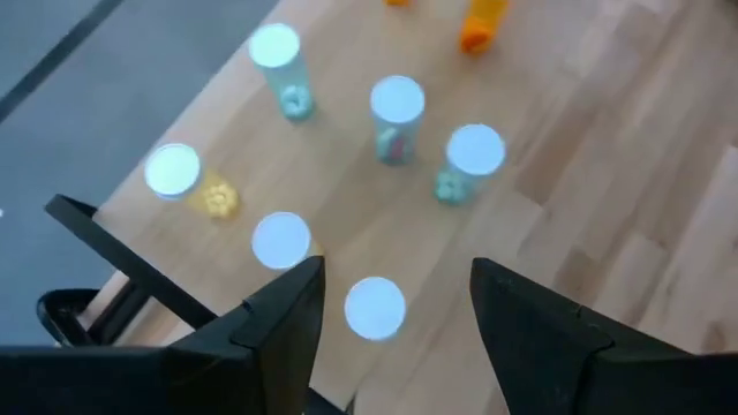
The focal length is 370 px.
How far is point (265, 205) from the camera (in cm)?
23.8
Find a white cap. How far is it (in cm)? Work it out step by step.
Pixel: (375, 300)
Opposite edges: (375, 277), (375, 340)
Size in pixels = 340 - 277 = 63 px
Real size ≈ 2.7 cm
Distance from the camera = focal length · real size / size in pixels = 370 · 2.7 / 63 = 15.9 cm
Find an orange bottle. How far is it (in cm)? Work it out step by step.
Pixel: (480, 38)
Opposite edges: (465, 19), (497, 29)
Size in pixels = √((497 - 465)² + (29 - 19)²) = 34 px
Real size ≈ 2.2 cm
Distance from the camera = focal length · real size / size in pixels = 370 · 2.2 / 34 = 23.9 cm
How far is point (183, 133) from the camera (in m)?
0.250
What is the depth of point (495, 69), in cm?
25.8
